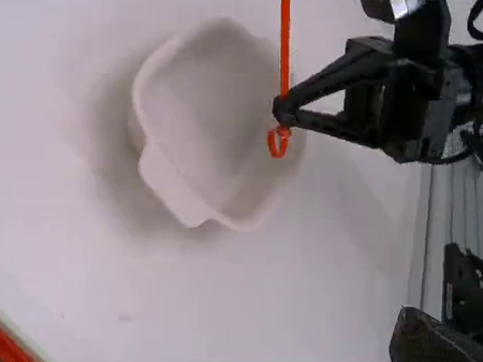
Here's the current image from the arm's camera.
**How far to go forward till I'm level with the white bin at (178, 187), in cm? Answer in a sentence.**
That'd be 16.7 centimeters.

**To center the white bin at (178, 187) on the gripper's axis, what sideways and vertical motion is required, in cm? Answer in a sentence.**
Go 0.6 centimeters to the left and 4.9 centimeters down.

